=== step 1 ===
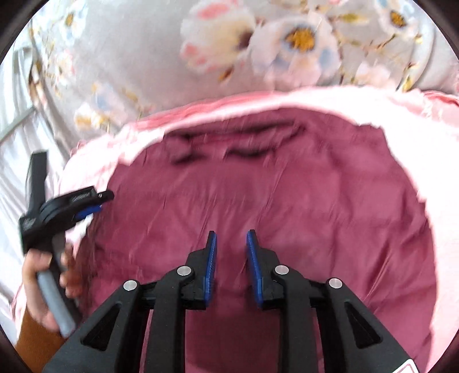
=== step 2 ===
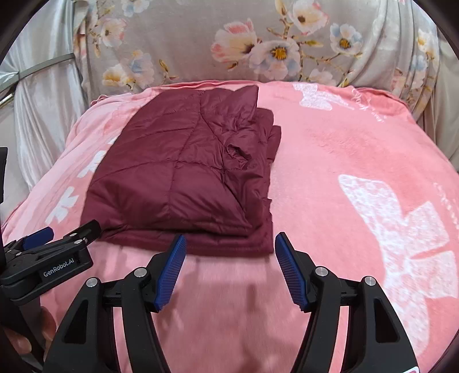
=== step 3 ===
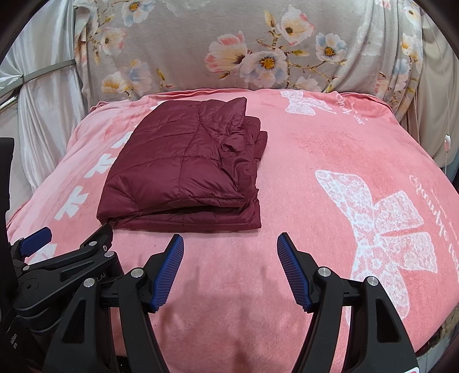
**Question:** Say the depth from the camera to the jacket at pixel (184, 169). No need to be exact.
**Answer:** Looks like 21 cm.

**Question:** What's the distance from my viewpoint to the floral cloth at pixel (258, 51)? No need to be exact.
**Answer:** It's about 54 cm away.

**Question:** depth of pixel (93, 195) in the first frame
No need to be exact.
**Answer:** 18 cm from the camera.

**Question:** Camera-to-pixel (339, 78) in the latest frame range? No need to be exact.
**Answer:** The depth is 57 cm.

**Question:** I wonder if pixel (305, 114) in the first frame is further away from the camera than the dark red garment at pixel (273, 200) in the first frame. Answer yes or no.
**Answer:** yes

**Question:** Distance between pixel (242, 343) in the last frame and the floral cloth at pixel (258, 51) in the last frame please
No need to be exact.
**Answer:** Best guess: 83 cm.

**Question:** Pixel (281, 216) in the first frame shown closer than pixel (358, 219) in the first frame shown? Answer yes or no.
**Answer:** no

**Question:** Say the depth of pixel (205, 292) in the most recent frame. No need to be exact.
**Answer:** I'd estimate 17 cm.

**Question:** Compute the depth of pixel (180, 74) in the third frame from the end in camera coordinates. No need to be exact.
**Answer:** Depth: 34 cm.

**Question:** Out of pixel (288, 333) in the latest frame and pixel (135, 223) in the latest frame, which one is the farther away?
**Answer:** Pixel (135, 223) in the latest frame, I'd say.

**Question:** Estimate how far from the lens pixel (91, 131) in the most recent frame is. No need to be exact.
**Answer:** Pixel (91, 131) in the most recent frame sits about 53 cm away.

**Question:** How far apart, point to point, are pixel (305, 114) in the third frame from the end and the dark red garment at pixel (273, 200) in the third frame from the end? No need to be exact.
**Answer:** The distance is about 16 cm.

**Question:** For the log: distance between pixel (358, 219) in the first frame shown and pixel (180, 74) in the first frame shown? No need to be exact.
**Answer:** 44 cm or so.

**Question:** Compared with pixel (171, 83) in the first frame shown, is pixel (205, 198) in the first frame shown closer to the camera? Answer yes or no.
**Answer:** yes

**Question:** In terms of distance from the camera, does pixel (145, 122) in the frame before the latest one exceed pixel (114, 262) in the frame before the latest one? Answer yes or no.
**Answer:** yes

